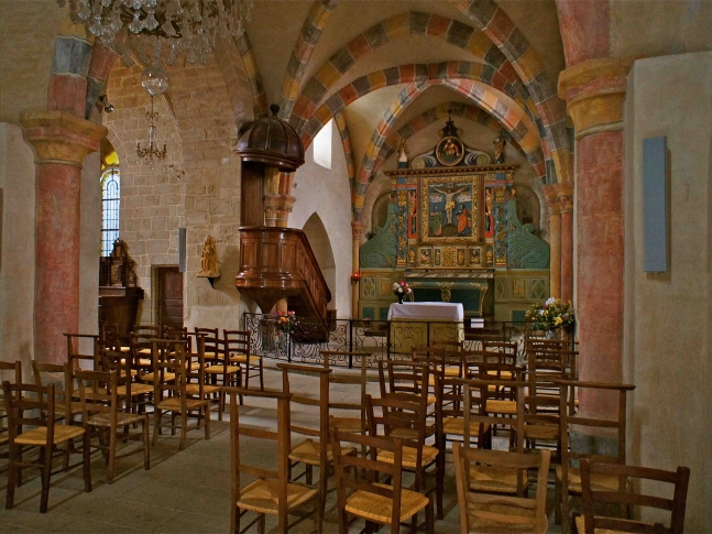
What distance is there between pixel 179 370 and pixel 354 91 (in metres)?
8.78

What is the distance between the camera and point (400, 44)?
11752mm

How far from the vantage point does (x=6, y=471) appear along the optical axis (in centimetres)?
434

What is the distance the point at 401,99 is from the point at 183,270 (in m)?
7.44

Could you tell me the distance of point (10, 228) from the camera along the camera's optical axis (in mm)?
5932

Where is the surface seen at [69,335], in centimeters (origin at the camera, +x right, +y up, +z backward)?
(-292, -70, -594)

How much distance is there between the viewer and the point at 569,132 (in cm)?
959

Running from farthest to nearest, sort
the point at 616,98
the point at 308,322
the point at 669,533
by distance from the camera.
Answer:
the point at 308,322 → the point at 616,98 → the point at 669,533

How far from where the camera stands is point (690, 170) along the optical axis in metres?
3.54

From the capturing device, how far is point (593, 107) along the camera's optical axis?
4.49 m

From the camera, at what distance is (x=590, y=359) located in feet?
14.9

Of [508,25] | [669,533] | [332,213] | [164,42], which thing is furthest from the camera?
[332,213]

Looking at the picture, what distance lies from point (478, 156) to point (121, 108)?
935 centimetres

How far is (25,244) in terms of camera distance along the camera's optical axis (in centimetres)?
608

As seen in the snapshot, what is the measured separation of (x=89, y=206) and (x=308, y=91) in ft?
17.5

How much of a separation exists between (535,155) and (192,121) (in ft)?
26.4

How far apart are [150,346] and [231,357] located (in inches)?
56.7

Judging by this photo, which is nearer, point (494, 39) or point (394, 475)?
point (394, 475)

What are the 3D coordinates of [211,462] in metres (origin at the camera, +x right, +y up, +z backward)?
(-1.15, -1.56, -4.64)

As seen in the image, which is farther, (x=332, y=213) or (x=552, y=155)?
(x=332, y=213)

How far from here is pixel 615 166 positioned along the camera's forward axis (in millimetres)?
4494

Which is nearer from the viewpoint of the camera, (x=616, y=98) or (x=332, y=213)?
(x=616, y=98)

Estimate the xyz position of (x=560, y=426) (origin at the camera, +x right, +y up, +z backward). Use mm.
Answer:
(1159, -904, -3325)
